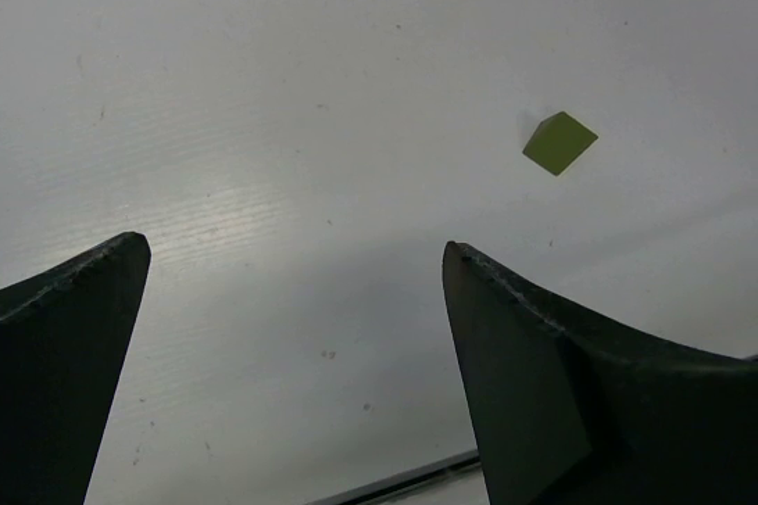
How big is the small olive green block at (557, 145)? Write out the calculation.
Actual size ≈ 3.6 cm
Endpoints: (543, 166), (575, 121)
Apparent size = √((575 - 543)² + (166 - 121)²) = 55 px
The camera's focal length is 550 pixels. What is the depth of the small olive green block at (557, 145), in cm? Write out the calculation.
Distance = focal length · actual size / apparent size = 550 · 3.6 / 55 = 36.0 cm
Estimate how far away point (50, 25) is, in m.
0.355
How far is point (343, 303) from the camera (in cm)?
34.7
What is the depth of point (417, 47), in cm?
37.1
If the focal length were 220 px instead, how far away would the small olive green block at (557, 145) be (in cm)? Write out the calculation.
Distance = focal length · actual size / apparent size = 220 · 3.6 / 55 = 14.4 cm
